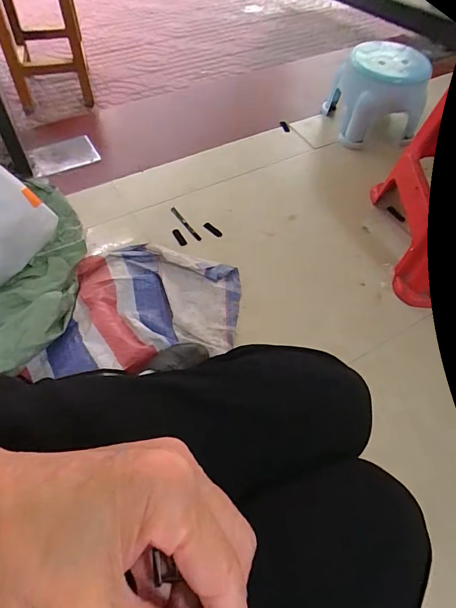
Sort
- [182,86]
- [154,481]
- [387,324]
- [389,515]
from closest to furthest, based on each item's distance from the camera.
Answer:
1. [154,481]
2. [389,515]
3. [387,324]
4. [182,86]

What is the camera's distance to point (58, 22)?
4.884 ft

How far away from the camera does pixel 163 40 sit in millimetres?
1705

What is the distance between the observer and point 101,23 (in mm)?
1635

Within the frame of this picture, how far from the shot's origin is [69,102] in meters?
1.246

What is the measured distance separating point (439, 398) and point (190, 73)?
4.980 feet

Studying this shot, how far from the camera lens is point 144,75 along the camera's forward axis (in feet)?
4.949

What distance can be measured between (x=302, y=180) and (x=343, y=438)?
92.9cm

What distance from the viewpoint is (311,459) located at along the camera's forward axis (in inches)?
11.28

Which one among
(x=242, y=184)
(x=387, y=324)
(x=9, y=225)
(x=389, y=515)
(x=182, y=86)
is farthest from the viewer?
(x=182, y=86)

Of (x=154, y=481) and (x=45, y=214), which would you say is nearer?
(x=154, y=481)

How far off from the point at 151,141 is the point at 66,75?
43.0cm

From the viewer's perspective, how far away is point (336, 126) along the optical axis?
126.8 cm

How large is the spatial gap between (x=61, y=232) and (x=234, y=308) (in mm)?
424

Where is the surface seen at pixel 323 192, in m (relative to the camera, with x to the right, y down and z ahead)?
(0.263, -0.307, 1.065)

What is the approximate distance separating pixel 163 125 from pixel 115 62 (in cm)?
37.7

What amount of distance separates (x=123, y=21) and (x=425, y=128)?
1371 mm

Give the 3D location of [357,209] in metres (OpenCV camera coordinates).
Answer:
(0.342, -0.250, 1.023)

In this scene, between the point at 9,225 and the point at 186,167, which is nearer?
the point at 9,225

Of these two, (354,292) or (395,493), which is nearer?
(395,493)

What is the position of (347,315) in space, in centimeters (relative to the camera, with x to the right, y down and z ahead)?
(26.8, 2.5, 86.9)

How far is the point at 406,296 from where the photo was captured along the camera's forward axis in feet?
2.861

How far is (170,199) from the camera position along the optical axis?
3.332 ft
